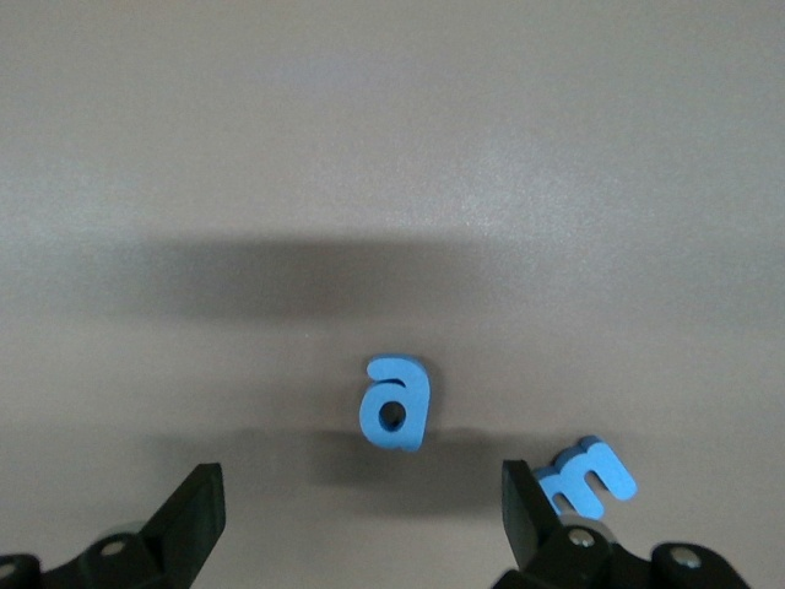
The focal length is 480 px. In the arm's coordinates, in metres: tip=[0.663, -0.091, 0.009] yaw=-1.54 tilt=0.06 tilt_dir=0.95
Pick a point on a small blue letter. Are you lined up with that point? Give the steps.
Small blue letter: at (399, 389)
Spot straight below the gripper: (367, 454)
Gap right in the picture: about 0.013 m
Gap up in the picture: about 0.027 m
Picture right, in the arm's axes = (cos(yaw), sin(yaw)) = (cos(-1.54), sin(-1.54)) = (0.031, -1.000)
Picture up, in the arm's axes = (-sin(yaw), cos(yaw)) = (1.000, 0.031)
Move = gap right * picture right + gap up * picture up = 0.013 * (0.031, -1.000) + 0.027 * (1.000, 0.031) = (0.027, -0.012) m
Goal = tip + move = (0.663, -0.091) + (0.027, -0.012) = (0.690, -0.103) m
Distance to move = sqrt(0.027^2 + (-0.012)^2) = 0.030 m
Lined up (within 0.02 m)? 0.030 >= 0.02, so no
